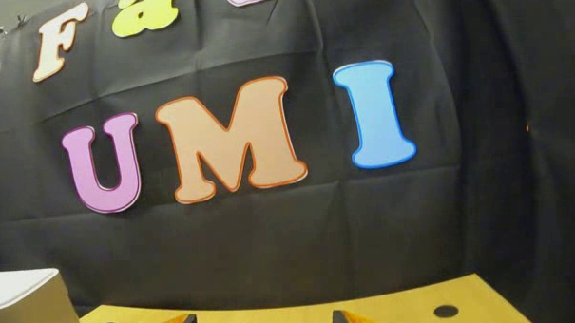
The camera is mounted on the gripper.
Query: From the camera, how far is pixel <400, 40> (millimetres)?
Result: about 772mm
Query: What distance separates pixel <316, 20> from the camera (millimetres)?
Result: about 788mm
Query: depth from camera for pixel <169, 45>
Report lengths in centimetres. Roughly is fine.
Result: about 81cm
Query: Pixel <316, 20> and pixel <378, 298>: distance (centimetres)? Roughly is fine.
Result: about 84cm
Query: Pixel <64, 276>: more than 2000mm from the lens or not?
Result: no
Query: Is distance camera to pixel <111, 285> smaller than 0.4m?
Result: no
